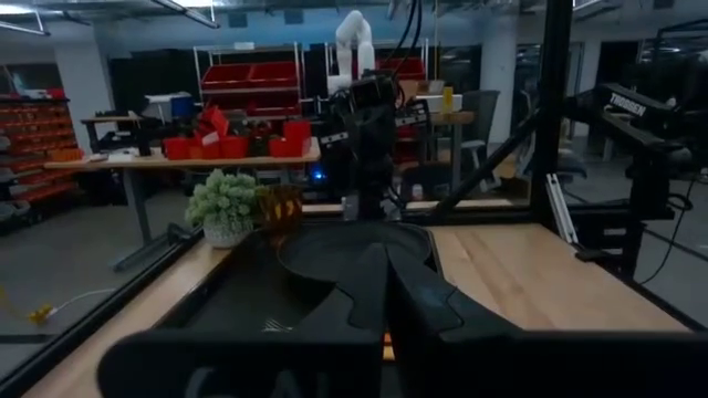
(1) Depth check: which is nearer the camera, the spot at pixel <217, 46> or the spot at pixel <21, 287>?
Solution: the spot at pixel <21, 287>
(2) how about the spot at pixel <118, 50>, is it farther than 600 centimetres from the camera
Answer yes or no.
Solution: no
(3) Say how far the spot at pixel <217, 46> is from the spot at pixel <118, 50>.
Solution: 120 centimetres
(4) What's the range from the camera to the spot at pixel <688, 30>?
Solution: 379 centimetres
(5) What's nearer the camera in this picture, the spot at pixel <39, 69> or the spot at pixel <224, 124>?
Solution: the spot at pixel <224, 124>
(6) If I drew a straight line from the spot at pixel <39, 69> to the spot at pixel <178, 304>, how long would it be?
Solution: 497 centimetres
